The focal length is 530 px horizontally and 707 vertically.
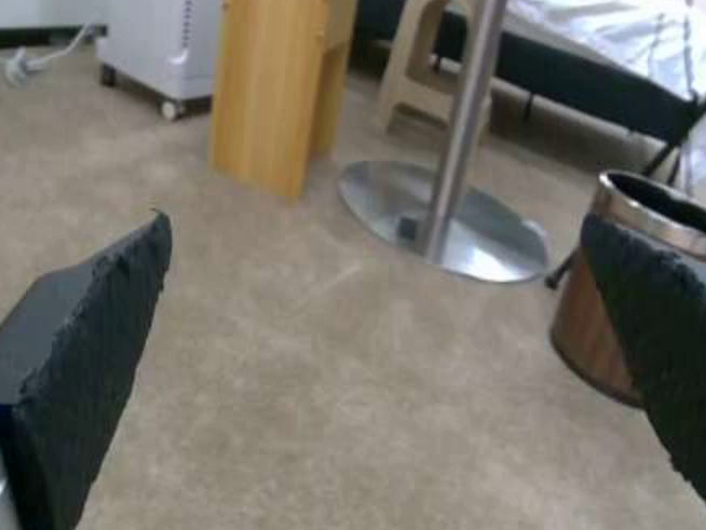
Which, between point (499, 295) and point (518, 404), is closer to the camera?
point (518, 404)

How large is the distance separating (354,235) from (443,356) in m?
0.358

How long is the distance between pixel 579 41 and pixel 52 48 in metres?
1.976

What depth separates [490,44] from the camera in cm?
124.0

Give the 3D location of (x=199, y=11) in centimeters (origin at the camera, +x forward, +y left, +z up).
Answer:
(139.1, 42.0, 51.8)

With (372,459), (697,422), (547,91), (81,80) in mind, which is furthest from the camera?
(547,91)

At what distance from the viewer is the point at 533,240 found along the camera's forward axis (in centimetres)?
143.4

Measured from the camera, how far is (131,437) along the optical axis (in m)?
0.613

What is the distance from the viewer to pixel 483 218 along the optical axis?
1.465 m

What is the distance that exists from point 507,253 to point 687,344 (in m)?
1.261

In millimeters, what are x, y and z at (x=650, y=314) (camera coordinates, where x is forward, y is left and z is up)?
(105, -59, -7)

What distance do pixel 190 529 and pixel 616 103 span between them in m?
2.160

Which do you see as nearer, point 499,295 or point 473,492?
point 473,492

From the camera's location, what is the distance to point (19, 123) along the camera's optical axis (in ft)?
3.864

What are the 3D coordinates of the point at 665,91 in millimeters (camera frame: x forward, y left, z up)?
(2060, -1225, 512)

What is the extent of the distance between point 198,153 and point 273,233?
0.356 m

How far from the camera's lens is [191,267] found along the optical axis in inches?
36.07

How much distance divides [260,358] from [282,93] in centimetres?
56.1

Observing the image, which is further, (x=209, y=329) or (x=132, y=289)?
(x=209, y=329)

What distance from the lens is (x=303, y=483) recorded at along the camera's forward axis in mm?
635

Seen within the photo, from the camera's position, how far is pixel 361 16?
247.5cm

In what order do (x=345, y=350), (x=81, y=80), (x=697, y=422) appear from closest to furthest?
(x=697, y=422)
(x=345, y=350)
(x=81, y=80)

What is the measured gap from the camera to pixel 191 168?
1240 millimetres
